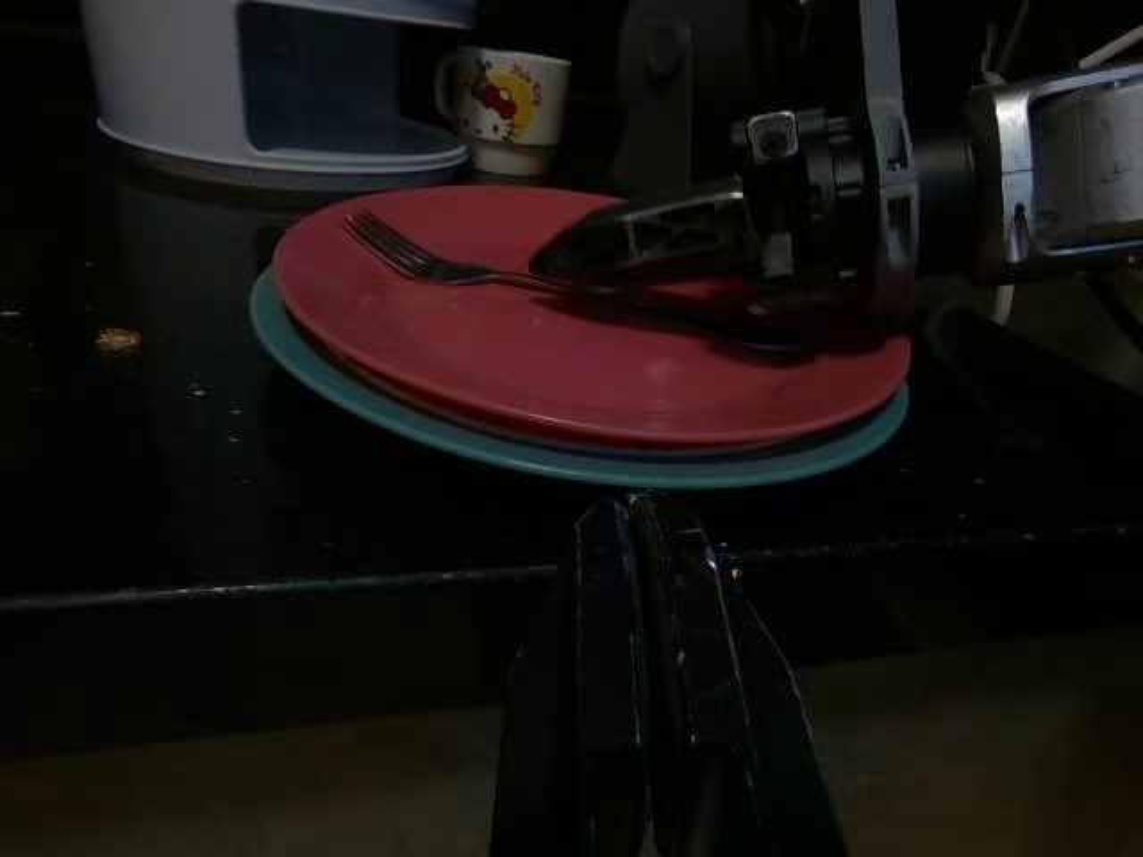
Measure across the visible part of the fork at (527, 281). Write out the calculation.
Physical size ~ 16.6 cm
Edge pixels: (349, 232), (778, 351)
Apparent size = sqrt((778 - 349)**2 + (351 - 232)**2) = 445 px
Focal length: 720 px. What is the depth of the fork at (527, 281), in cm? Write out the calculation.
Depth = focal length * physical size / apparent size = 720 * 16.6 / 445 = 26.9 cm
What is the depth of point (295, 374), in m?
0.187
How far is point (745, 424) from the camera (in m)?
0.188
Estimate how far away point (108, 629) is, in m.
0.151
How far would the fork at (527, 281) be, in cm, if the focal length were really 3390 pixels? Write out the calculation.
Depth = focal length * physical size / apparent size = 3390 * 16.6 / 445 = 126.5 cm
